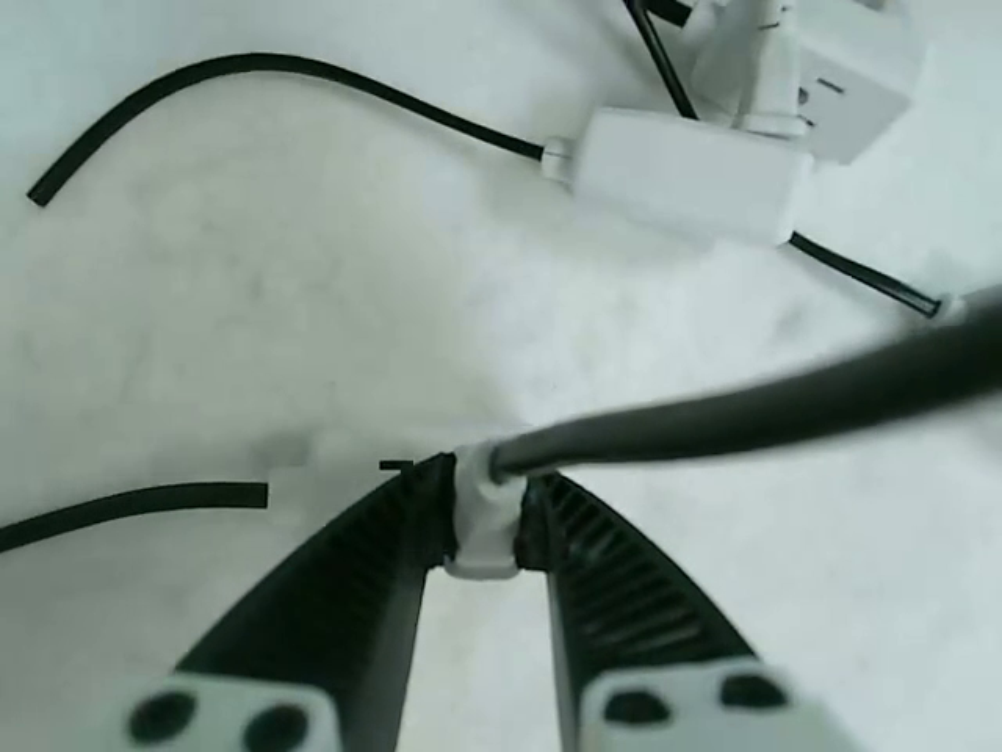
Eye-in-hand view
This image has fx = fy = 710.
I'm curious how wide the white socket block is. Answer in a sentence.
I'd put it at 2.3 cm.

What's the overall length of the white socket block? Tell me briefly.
Looks like 4.7 cm.

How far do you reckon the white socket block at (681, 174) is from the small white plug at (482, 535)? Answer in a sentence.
That's roughly 8.5 cm.

